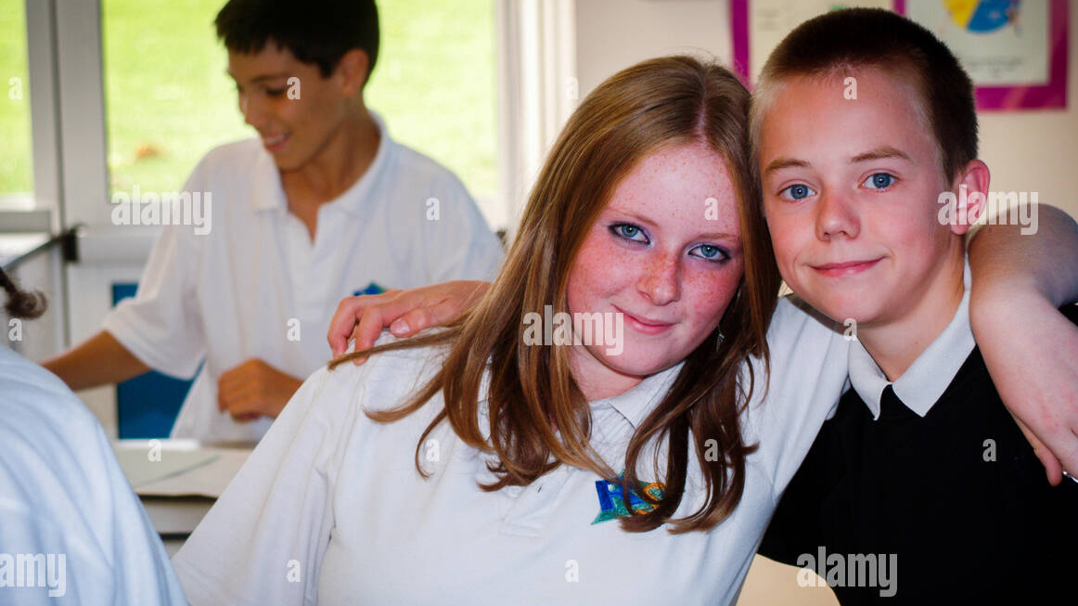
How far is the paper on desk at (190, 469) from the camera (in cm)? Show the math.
Edge pixels: (112, 445), (252, 451)
True size ≈ 18.1 cm
Apparent size = √((252 - 112)² + (451 - 445)²) = 140 px
Focal length ≈ 1010 px
Depth = focal length · true size / apparent size = 1010 · 18.1 / 140 = 130.6 cm
